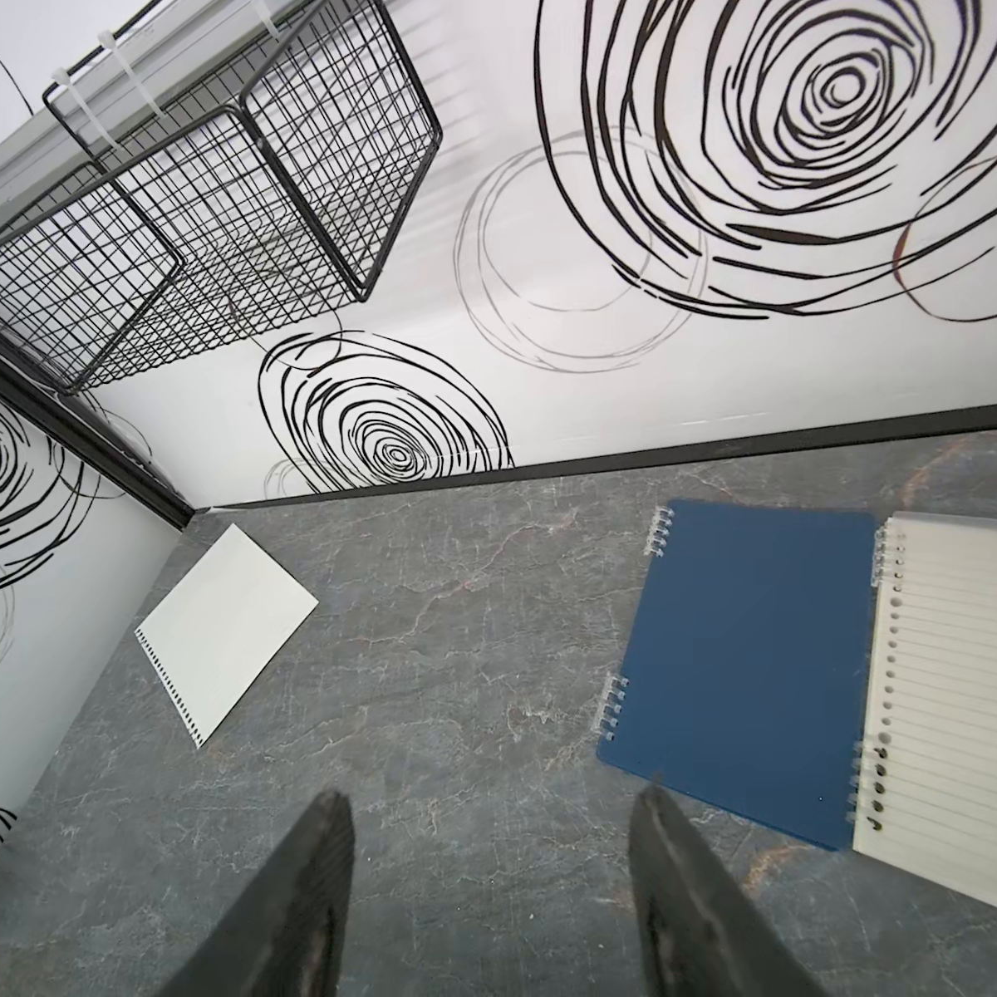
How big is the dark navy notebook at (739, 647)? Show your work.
Actual size ~ 21.0 cm
Edge pixels: (723, 808), (753, 507)
Size in the image = sqrt((753 - 723)**2 + (808 - 507)**2) = 302 px
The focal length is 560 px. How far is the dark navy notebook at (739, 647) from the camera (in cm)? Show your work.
Depth = focal length * actual size / size in the image = 560 * 21.0 / 302 = 38.9 cm
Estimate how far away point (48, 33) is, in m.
0.393
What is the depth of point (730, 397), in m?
0.496
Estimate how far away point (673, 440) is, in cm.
54.8
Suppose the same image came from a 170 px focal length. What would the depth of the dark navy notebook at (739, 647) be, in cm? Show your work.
Depth = focal length * actual size / size in the image = 170 * 21.0 / 302 = 11.8 cm
